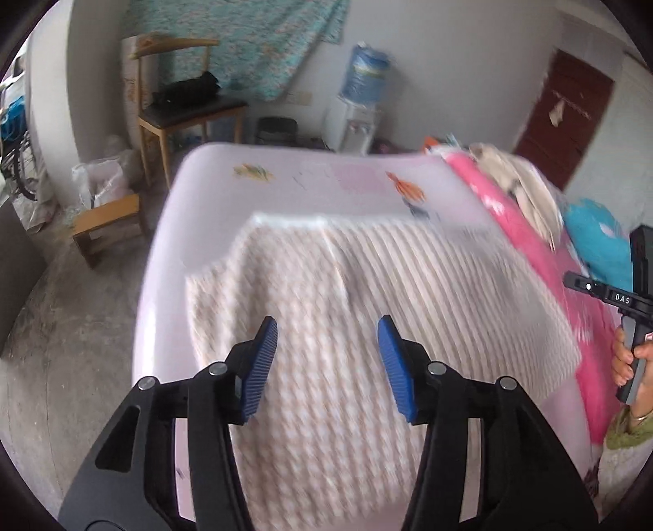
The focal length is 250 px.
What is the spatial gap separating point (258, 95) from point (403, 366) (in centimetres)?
163.1

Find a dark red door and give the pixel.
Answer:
(567, 119)

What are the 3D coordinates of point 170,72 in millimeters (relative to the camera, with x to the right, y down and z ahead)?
(-918, -1093, 925)

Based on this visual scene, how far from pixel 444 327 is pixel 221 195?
32.7 centimetres

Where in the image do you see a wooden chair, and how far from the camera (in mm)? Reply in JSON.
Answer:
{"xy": [183, 110], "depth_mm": 718}

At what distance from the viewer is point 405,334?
0.195 metres

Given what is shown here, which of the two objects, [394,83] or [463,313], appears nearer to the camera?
[463,313]

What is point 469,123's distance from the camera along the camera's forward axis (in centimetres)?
184.3

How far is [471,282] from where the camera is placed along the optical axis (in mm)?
228

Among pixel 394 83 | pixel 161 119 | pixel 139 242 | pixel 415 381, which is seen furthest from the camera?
pixel 394 83

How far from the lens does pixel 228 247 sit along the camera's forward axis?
0.279 meters

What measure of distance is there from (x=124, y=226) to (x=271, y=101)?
115.8cm

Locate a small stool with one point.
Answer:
(109,220)

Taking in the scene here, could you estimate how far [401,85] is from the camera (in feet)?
4.810

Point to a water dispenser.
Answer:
[359, 110]

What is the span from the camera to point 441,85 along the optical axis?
1507 mm

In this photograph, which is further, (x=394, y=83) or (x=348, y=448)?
(x=394, y=83)

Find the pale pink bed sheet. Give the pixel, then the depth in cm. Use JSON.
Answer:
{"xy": [309, 172], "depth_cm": 42.9}

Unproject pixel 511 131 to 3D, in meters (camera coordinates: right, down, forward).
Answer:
(2.077, -1.464, 1.982)

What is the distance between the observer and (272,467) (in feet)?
0.420

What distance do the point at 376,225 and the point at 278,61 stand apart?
1.514 meters

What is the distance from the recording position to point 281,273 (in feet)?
0.727

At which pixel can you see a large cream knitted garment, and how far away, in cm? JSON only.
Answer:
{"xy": [326, 294], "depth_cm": 20.6}
